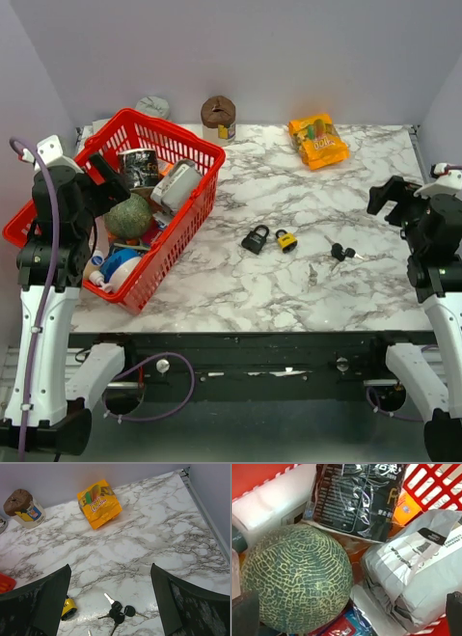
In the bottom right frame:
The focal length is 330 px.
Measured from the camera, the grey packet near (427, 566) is 342mm away.
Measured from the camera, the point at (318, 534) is 345mm away.
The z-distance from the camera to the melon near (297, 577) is 312mm.
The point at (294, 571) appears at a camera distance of 313mm.
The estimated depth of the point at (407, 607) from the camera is 340mm.
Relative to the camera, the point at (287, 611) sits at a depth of 317mm.
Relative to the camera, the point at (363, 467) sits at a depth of 340mm.
